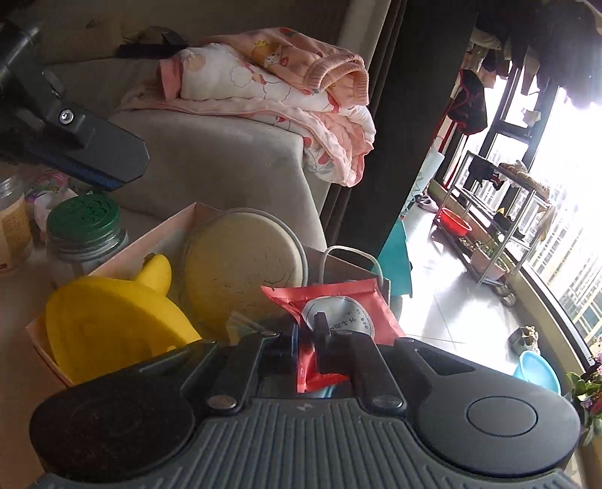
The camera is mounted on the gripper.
For the box at x=181, y=222 and the surface at x=463, y=334, whose distance to the camera is larger? -> surface at x=463, y=334
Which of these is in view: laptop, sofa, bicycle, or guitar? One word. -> Sofa
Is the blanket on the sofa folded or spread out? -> It is folded up in a pile.
distance camera the surface at x=327, y=159
Answer in centimeters. Roughly is fine. -> 39
Is the surface at x=509, y=212 nearer than 390 centimeters to the camera or not? -> yes
How far does the surface at x=453, y=158 lie from the point of view of this shot in centimeters? Roughly is fine. -> 272
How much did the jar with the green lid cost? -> I can't tell its price from the photo.
